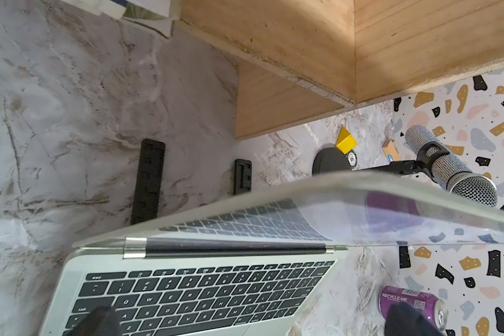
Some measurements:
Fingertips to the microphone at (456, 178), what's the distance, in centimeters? ~36.7 centimeters
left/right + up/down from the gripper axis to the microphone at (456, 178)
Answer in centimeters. 24.0 centimeters to the right; 11.3 centimeters down
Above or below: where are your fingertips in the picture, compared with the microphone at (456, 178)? below
